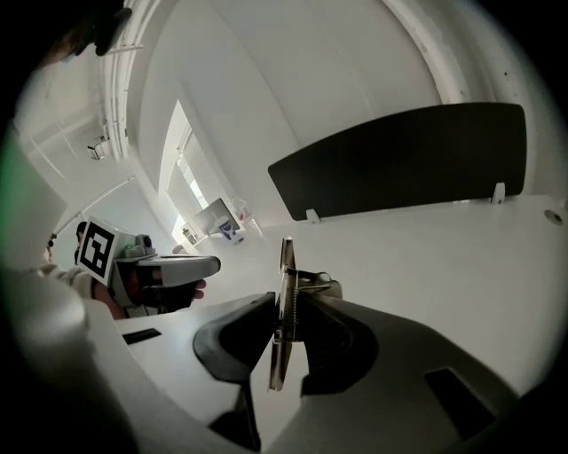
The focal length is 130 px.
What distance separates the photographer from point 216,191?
126.1 cm

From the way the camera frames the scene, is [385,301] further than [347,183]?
No

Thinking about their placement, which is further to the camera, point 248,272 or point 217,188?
point 217,188

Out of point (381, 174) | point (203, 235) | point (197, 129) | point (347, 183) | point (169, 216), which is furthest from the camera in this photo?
point (169, 216)

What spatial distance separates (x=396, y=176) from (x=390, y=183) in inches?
1.16

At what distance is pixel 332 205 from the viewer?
0.458 meters

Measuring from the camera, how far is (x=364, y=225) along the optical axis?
0.356m

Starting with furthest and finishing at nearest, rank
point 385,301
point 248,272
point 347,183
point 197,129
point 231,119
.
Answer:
point 197,129, point 231,119, point 248,272, point 347,183, point 385,301

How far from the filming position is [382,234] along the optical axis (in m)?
0.295

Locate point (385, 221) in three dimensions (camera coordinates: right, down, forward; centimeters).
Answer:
(28.3, -1.6, 32.5)

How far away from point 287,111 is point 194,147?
1.182 metres

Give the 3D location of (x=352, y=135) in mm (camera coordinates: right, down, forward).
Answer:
(187, -252, 305)

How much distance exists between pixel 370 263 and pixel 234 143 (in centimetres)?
79.4

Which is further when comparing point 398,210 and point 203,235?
point 203,235

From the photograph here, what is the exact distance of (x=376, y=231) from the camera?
12.26 inches

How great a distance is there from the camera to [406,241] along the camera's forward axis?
23.9 centimetres

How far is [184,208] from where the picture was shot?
2.053 m

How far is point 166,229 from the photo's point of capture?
7.247 feet

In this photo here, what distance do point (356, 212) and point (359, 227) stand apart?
92 mm

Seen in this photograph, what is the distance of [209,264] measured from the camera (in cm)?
17.2

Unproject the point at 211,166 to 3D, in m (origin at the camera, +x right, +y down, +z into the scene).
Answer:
(-0.501, -0.417, 0.812)

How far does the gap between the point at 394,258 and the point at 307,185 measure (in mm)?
346

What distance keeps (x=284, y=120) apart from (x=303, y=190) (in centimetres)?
31.0
